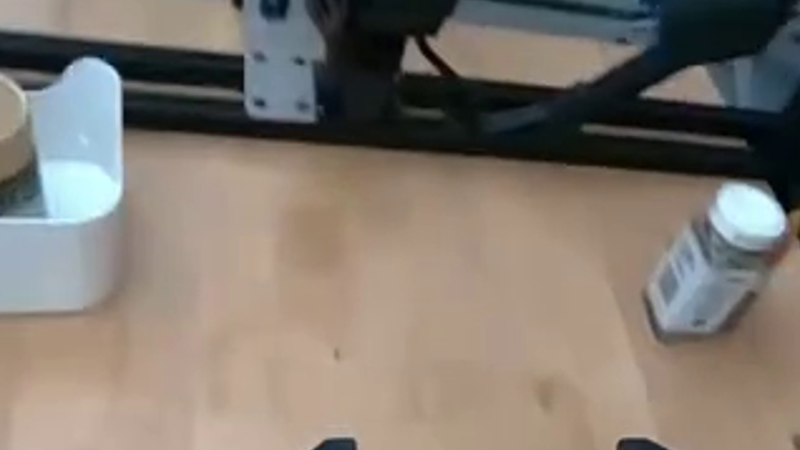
If this photo were rotated 360 degrees, which side would the white-capped jar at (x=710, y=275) be on, left or right?
right
If you ran np.flipud on the photo, which side would the white-capped jar appear on, right or left?
right
